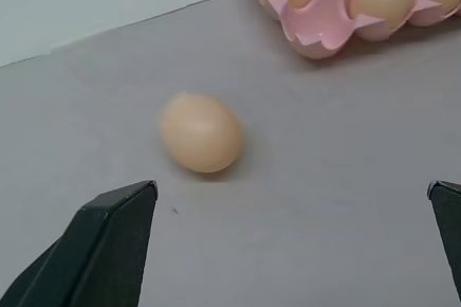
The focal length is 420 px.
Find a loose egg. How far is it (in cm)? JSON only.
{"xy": [199, 133], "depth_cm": 21.0}
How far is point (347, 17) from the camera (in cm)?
28.4
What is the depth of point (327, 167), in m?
0.228
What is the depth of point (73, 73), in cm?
28.5
